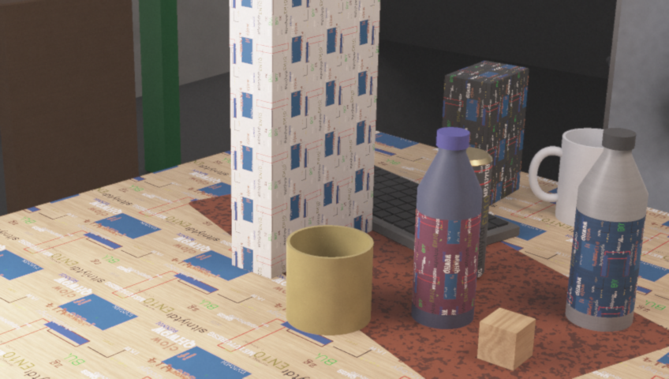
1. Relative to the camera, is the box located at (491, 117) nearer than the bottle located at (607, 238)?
no
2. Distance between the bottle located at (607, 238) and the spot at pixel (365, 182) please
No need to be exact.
approx. 13 inches
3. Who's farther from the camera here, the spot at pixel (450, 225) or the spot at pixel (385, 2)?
the spot at pixel (385, 2)
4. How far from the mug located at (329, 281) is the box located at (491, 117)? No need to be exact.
approx. 16 inches
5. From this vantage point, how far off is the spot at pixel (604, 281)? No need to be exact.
approx. 42 inches
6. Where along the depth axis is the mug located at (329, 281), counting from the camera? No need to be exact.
approx. 41 inches
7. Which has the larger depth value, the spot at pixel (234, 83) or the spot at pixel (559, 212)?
the spot at pixel (559, 212)
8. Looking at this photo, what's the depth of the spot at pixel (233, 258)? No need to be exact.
approx. 47 inches
